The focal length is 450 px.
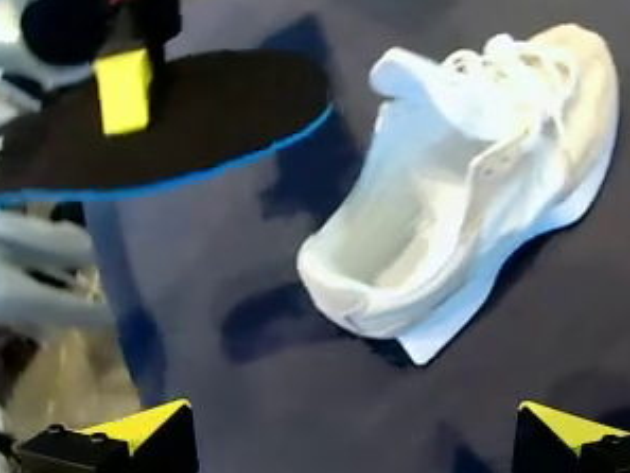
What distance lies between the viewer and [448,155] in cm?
25.0

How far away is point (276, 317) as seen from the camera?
0.40m

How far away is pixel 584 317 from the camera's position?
0.26 m

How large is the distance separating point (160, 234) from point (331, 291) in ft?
1.20

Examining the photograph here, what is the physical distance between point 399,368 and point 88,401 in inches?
78.48

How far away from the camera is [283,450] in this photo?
344 mm

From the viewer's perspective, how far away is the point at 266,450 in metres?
0.35

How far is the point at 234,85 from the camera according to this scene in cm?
21.4

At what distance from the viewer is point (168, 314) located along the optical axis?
48.1 centimetres

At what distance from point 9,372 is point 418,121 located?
304.8 cm

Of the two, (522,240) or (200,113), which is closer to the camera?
(200,113)

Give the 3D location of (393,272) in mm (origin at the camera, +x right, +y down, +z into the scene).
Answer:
(49, 22, 275)

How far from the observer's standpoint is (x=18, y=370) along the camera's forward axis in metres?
2.33

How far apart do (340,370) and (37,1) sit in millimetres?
345

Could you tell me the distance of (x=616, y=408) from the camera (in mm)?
222

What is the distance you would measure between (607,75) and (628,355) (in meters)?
0.19

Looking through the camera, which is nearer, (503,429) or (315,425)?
(503,429)

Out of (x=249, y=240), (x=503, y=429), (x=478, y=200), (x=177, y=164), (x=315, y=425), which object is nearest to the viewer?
(x=177, y=164)

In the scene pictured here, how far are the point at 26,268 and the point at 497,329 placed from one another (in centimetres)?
175.2

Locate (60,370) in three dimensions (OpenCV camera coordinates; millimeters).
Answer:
(-1380, 697, 2040)

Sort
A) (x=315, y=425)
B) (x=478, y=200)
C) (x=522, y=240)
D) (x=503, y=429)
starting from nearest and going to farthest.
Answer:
(x=478, y=200) < (x=503, y=429) < (x=522, y=240) < (x=315, y=425)

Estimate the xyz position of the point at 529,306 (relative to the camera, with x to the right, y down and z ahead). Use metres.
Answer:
(0.147, 0.048, 0.280)

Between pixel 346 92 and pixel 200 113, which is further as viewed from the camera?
pixel 346 92
